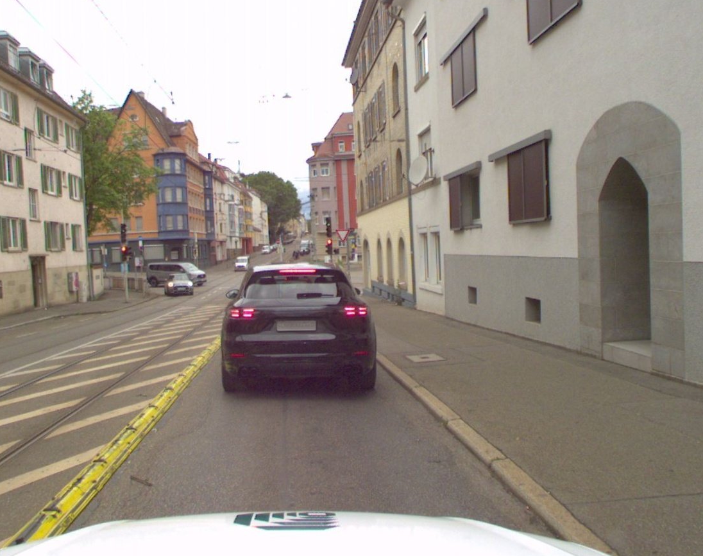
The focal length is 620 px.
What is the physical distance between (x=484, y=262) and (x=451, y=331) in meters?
1.60

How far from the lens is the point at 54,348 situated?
1354cm

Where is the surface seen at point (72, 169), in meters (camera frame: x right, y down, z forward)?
(-16.53, -6.28, 34.82)

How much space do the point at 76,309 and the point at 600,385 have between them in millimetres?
27663

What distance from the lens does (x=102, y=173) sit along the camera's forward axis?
39.0m

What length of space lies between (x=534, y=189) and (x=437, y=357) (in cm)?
318

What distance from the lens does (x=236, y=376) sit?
7.41m

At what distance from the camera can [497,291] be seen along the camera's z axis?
12.9m

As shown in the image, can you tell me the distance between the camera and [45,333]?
57.5ft

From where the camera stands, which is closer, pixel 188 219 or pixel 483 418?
pixel 483 418

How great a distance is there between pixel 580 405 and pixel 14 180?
27763 millimetres

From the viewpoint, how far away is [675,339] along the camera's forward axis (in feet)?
23.9

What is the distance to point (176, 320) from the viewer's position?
21.1m

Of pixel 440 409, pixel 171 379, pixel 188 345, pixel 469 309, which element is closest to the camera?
pixel 440 409

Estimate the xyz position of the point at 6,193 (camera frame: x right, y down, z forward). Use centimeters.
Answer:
(-1538, -368, 2582)

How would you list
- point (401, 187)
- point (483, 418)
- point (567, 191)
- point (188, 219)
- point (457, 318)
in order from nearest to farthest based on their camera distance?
1. point (483, 418)
2. point (567, 191)
3. point (457, 318)
4. point (401, 187)
5. point (188, 219)

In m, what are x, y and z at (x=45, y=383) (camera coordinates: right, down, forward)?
(-4.64, 1.57, 8.84)

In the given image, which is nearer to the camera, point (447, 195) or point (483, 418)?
point (483, 418)

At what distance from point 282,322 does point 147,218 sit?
2783 inches

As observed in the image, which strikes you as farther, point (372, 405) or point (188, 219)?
point (188, 219)

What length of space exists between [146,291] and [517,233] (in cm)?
3698

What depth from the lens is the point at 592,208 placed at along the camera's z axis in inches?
353

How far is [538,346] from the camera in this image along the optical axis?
34.4 ft
